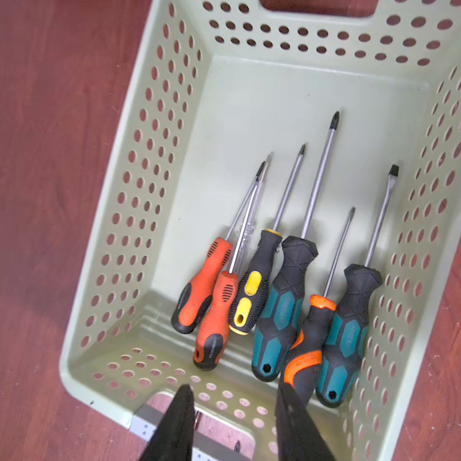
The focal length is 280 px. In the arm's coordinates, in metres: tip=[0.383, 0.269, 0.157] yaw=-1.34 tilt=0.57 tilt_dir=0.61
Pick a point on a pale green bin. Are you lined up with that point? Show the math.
Pale green bin: at (129, 201)
Spot straight below the gripper: (279, 327)
Gap right in the image ~ -0.112 m
Gap up in the image ~ 0.089 m
Image right, in the arm's axes = (cos(yaw), sin(yaw)) = (cos(-1.34), sin(-1.34)) = (0.229, -0.973)
Image up, in the arm's axes = (-sin(yaw), cos(yaw)) = (0.973, 0.229)
Move = gap right * image right + gap up * image up = -0.112 * (0.229, -0.973) + 0.089 * (0.973, 0.229) = (0.061, 0.129) m
Target = tip + move = (0.383, 0.269) + (0.061, 0.129) = (0.444, 0.398) m
Length of the move = sqrt(0.061**2 + 0.129**2) = 0.143 m
Lined up (within 0.02 m)? 0.143 >= 0.02, so no
